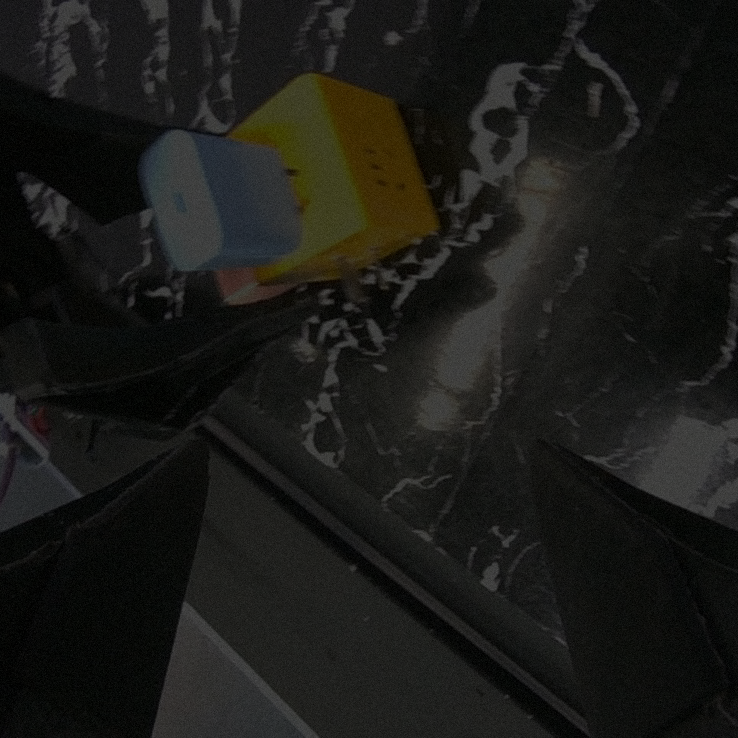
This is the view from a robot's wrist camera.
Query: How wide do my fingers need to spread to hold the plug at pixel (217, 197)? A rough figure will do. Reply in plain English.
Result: The plug at pixel (217, 197) has a width of 5 cm.
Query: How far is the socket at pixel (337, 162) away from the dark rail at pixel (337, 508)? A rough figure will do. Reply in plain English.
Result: The vector from the socket at pixel (337, 162) to the dark rail at pixel (337, 508) has a length of 19 cm.
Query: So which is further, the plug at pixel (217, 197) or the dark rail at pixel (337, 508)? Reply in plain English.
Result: Of the plug at pixel (217, 197) and the dark rail at pixel (337, 508), the one with the larger depth is the dark rail.
